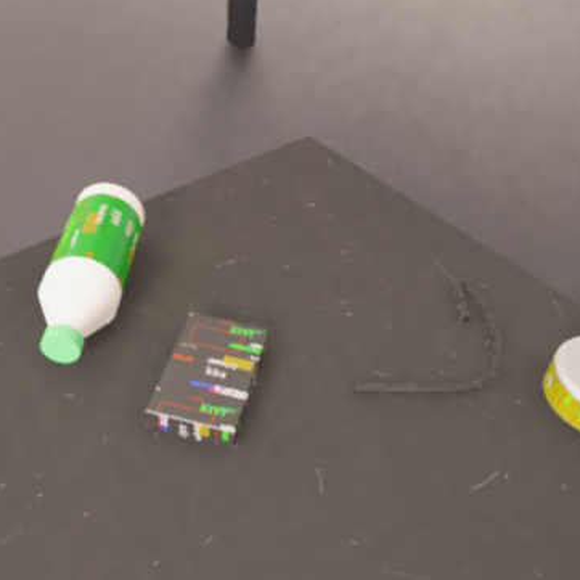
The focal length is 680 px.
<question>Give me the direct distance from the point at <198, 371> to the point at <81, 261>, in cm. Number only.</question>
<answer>13.2</answer>
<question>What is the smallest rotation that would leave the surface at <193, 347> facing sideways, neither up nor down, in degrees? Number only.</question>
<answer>90</answer>
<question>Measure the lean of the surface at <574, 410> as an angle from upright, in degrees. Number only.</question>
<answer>0</answer>
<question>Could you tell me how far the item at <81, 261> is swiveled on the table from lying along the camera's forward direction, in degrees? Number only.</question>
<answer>3</answer>
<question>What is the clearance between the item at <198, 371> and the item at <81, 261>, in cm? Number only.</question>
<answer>5.8</answer>
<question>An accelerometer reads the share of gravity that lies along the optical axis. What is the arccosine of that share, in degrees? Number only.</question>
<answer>48</answer>
